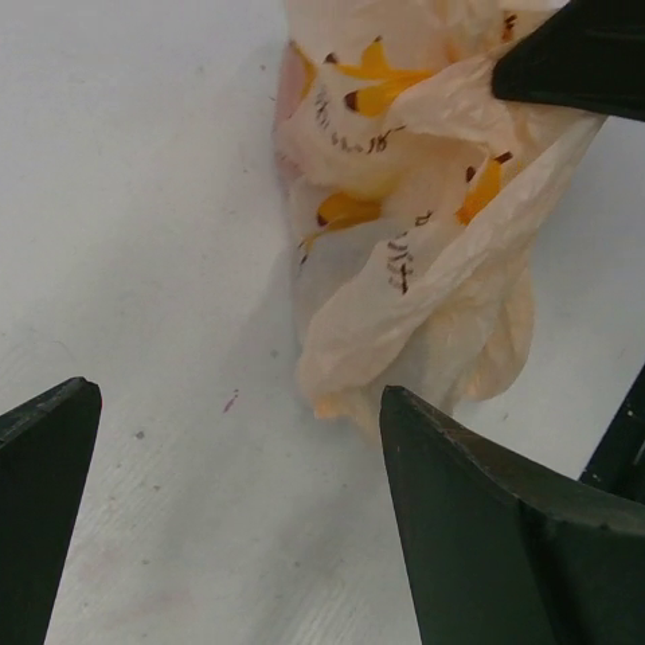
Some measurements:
Give the horizontal offset in the image from the fingertips to the plastic bag at column 427, row 167. Roughly is fine. Use a full sentence. -> The left-right offset of the plastic bag at column 427, row 167 with respect to the end effector is 7 centimetres right.
How far ahead along the tool axis is the plastic bag at column 427, row 167 from the TCP? Roughly is fine. Use a full sentence. -> The approach-axis offset between the TCP and the plastic bag at column 427, row 167 is 12 centimetres.
